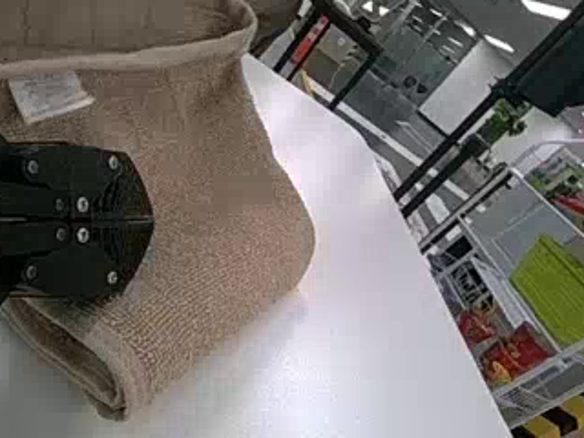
Query: How far is the spot at pixel (179, 376) from me, looking through this camera?
Result: About 0.6 ft.
Query: Seen from the camera, which is farther off, the spot at pixel (542, 57) or the spot at pixel (413, 216)?
Result: The spot at pixel (413, 216).
Query: i need the depth for the spot at pixel (320, 254)
Result: About 1.2 ft.
